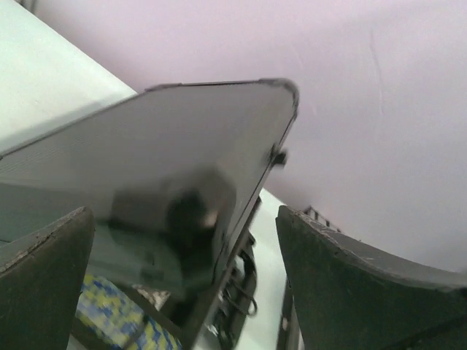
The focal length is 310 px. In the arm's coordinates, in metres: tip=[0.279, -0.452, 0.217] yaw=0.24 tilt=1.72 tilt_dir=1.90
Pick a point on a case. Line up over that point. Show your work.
Case: at (164, 160)
Where the gripper would land: (184, 214)
Gap right in the image ≈ -0.005 m
Gap up in the image ≈ 0.060 m
Image right, in the arm's axes = (cos(yaw), sin(yaw)) = (cos(0.24), sin(0.24)) = (0.971, 0.238)
Image up, in the arm's axes = (-sin(yaw), cos(yaw)) = (-0.238, 0.971)
Move = gap right × image right + gap up × image up = -0.005 × (0.971, 0.238) + 0.060 × (-0.238, 0.971) = (-0.019, 0.057) m
Target = tip + move = (0.279, -0.452) + (-0.019, 0.057) = (0.260, -0.395) m
Length of the move = √((-0.019)² + 0.057²) = 0.060 m
Lined up to begin with (within 0.02 m)? 0.060 ≥ 0.02, so no
